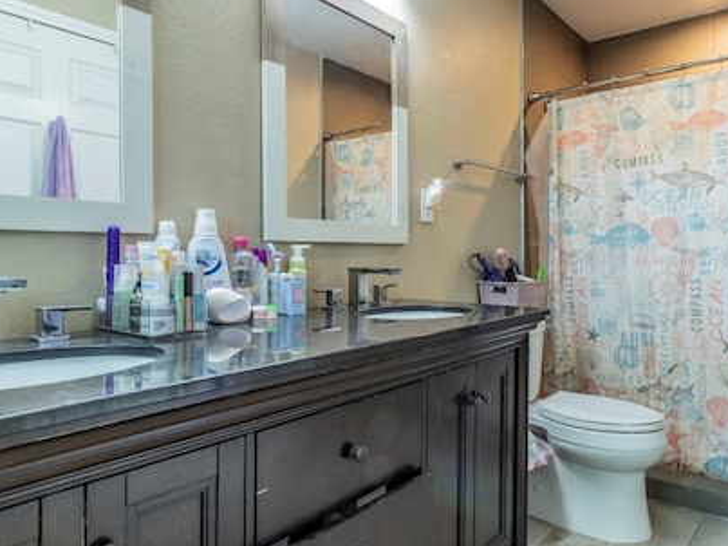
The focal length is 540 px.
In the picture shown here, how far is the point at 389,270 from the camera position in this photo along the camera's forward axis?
156 cm

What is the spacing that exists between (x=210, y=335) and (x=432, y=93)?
128 cm

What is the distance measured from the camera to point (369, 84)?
172 cm

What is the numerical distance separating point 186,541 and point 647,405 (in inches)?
79.8

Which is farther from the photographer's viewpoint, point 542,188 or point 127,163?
point 542,188

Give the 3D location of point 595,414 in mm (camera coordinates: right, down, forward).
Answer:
(821, 501, 1809)

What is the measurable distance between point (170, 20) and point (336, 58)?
0.52 metres

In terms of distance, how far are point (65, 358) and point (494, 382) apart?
912 millimetres

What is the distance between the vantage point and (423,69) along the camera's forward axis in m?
1.91

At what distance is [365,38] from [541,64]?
127 cm

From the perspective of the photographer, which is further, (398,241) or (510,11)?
(510,11)

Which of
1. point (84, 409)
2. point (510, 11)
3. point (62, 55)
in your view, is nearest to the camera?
point (84, 409)

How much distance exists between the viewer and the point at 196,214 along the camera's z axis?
4.21ft

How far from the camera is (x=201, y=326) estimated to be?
1.12 meters

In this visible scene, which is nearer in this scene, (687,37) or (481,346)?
(481,346)

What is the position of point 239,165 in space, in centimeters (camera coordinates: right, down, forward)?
(-30, -27, 138)

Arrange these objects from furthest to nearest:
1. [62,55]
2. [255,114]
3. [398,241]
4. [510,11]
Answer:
[510,11] > [398,241] > [255,114] > [62,55]

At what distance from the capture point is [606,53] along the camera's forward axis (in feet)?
9.59

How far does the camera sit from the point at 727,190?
194cm

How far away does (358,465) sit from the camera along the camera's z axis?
961 mm

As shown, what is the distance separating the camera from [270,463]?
822mm

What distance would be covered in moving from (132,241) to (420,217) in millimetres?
992

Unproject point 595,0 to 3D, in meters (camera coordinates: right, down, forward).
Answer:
(1.15, -1.35, 2.52)
